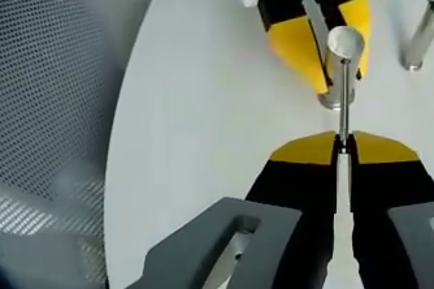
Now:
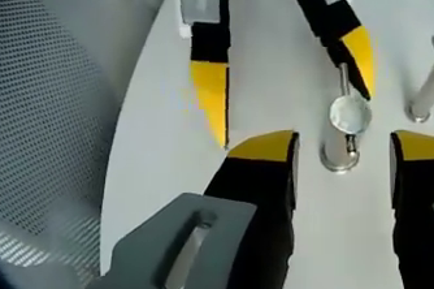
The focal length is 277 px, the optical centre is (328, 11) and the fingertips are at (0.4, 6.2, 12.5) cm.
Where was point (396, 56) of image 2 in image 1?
[392, 6]
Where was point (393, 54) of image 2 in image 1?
[388, 4]
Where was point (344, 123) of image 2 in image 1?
[340, 48]
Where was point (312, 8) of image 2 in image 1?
out of view
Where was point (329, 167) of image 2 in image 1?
[326, 105]
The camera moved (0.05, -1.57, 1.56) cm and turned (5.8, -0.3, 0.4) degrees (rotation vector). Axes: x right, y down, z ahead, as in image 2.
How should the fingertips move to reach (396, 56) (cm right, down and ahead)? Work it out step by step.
Match in image 1: (392, 6)
Lens distortion: too large to triangulate
Depth by eye ≈ 22.4 cm
Right of the camera ≈ 5.7 cm
Down from the camera ≈ 3.7 cm
From the fingertips = (right, down, depth) - fingertips = (5.7, 3.7, 22.4) - (0.4, 6.2, 12.5) = (5.3, -2.5, 9.9) cm
Between the fingers? no
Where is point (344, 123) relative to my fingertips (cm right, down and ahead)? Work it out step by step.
Match in image 1: (340, 48)
Lens distortion: too large to triangulate
Depth by eye ≈ 11.4 cm
Right of the camera ≈ 0.7 cm
Down from the camera ≈ 4.9 cm
From the fingertips = (right, down, depth) - fingertips = (0.7, 4.9, 11.4) - (0.4, 6.2, 12.5) = (0.3, -1.3, -1.1) cm
Between the fingers? maybe
